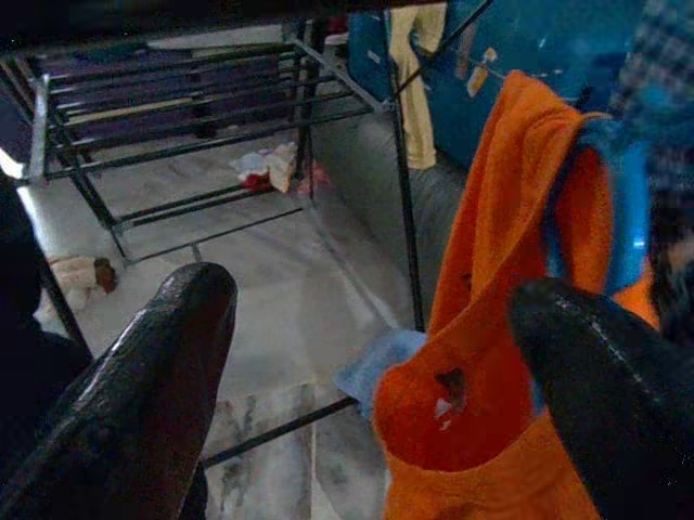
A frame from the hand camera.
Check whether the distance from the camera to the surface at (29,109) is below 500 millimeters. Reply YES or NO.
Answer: NO
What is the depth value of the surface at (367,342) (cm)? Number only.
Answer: 98.7
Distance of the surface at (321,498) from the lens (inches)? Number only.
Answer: 30.1
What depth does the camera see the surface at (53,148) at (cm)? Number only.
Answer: 61.5
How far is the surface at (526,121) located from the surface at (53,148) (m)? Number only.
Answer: 0.652
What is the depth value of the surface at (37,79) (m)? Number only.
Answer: 0.753
